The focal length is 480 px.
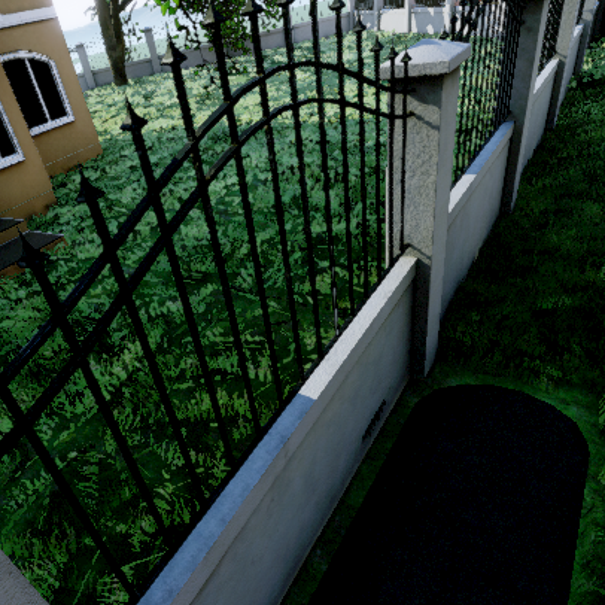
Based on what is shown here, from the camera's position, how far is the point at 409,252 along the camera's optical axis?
3879mm

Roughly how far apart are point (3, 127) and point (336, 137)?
6973mm

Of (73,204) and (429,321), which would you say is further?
(73,204)

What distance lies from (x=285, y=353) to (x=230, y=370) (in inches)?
29.0

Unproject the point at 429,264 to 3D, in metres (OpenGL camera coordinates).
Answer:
(0.94, 0.26, -3.85)

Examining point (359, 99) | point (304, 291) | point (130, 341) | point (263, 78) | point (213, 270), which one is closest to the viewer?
point (263, 78)

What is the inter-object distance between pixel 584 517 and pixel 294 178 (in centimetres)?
730

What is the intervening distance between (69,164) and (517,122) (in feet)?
33.8

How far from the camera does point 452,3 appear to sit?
67.1 feet

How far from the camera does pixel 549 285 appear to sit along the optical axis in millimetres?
5550

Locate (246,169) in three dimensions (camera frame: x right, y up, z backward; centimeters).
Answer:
(-119, 262, -984)

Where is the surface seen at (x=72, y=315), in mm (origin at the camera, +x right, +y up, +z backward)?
(-2992, -169, -5840)

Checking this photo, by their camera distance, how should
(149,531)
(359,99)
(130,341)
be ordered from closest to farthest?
1. (359,99)
2. (149,531)
3. (130,341)

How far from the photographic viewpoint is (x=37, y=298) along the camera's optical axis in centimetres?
591

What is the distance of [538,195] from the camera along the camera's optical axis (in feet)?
24.7

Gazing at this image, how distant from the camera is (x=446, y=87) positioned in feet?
10.8

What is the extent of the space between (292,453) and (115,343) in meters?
3.24

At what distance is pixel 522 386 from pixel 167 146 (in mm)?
10510

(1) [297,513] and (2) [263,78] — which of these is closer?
(2) [263,78]

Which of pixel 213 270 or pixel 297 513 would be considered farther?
pixel 213 270

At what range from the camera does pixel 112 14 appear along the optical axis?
77.3 ft

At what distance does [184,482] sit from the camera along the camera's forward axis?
3.50 m

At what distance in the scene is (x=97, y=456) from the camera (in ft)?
12.3
